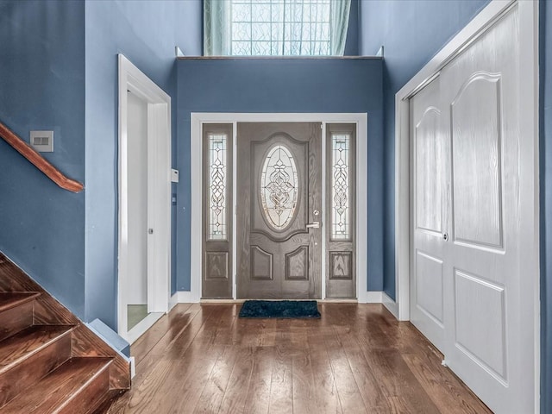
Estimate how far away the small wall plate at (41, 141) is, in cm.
232.8
